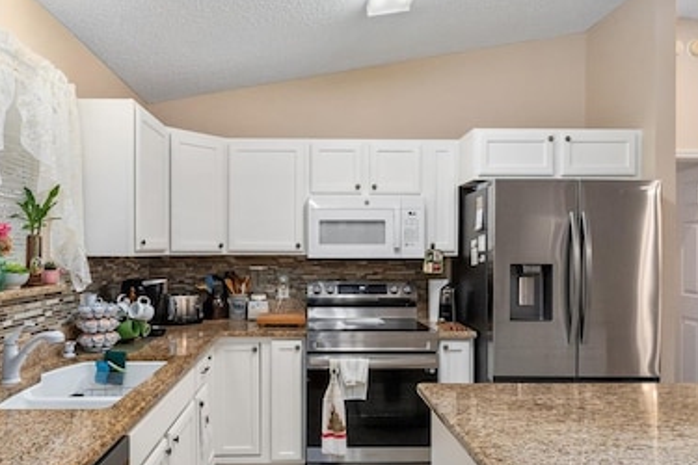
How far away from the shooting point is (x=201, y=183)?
10.9 ft

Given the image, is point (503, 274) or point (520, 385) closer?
point (520, 385)

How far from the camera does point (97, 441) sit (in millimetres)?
1250

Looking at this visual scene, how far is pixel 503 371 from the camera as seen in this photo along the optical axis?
2.97m

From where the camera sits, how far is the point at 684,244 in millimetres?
4348

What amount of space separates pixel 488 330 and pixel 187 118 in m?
2.46

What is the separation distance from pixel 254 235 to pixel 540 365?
185 cm

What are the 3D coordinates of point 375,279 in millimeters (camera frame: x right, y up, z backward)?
(170, -331, -3717)

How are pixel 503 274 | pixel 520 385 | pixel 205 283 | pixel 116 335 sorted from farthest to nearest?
pixel 205 283, pixel 503 274, pixel 116 335, pixel 520 385

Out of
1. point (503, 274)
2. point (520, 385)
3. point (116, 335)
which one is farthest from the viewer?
point (503, 274)

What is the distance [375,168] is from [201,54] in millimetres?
1240

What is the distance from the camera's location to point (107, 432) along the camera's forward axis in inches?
51.8

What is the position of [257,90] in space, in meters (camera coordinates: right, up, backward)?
(-0.65, 1.00, -3.84)

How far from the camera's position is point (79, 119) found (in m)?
2.56

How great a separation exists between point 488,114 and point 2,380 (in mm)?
3373

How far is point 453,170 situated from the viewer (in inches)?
140

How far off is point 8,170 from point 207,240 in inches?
53.0

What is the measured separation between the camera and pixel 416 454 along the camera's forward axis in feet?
9.80

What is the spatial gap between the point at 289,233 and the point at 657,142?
219 centimetres

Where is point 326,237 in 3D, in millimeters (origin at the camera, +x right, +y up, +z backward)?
(-148, -34, -3398)

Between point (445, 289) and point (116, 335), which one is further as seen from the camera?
point (445, 289)

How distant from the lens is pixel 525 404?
5.09 feet

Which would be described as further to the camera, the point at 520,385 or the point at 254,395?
the point at 254,395
